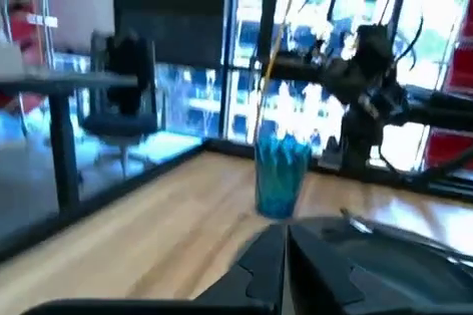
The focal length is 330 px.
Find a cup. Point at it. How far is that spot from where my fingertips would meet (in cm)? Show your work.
Where the fingertips would meet: at (286, 240), depth ≈ 11.0 cm
Cup: at (284, 154), depth ≈ 47.2 cm
Forward = object depth - fingertip depth = 47.2 - 11.0 = 36.2 cm
Right of the fingertips ≈ 3.0 cm
Down from the fingertips ≈ -6.1 cm
Distance = √(forward² + right² + down²) = √(36.2² + 3.0² + (-6.1)²) = 36.8 cm
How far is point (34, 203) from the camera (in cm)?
191.9
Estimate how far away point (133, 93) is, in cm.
236.5
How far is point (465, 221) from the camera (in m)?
0.552
